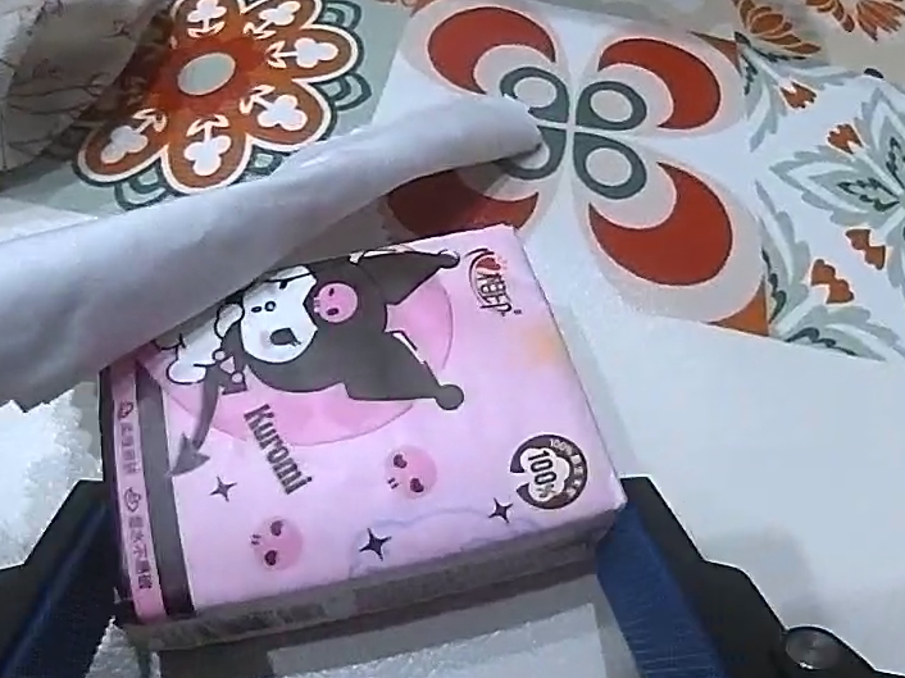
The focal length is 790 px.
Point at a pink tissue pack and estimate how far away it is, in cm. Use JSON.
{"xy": [350, 422], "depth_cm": 10.7}
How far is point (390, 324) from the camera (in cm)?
11.6
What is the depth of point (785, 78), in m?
0.188
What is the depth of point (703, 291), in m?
0.150
